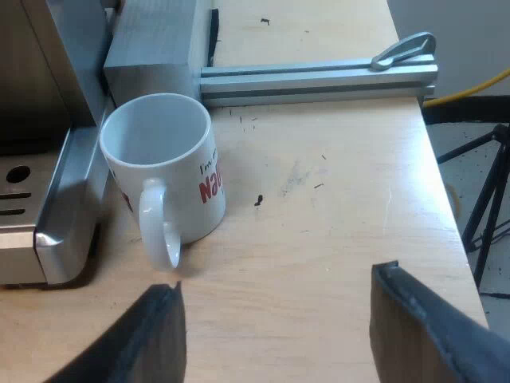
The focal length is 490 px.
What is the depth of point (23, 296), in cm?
38.7
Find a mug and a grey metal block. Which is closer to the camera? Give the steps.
Mug: at (156, 140), depth: about 41.4 cm
Grey metal block: at (160, 44), depth: about 46.3 cm
Compare the depths: 41.4 < 46.3
Answer: mug
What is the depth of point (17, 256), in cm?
35.8
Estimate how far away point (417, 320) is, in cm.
9.2
